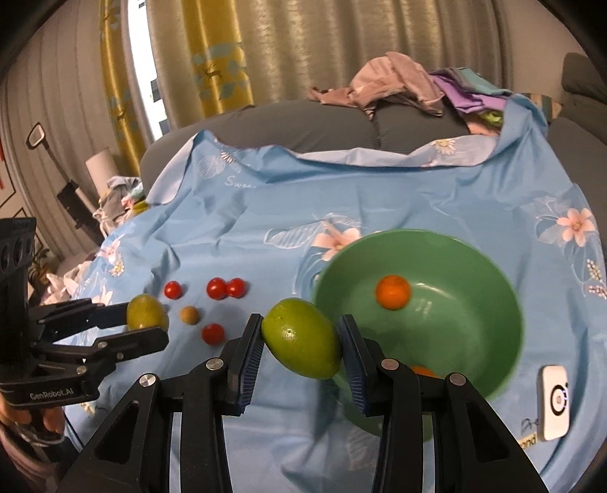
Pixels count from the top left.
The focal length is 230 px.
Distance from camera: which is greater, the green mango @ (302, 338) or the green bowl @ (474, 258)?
green bowl

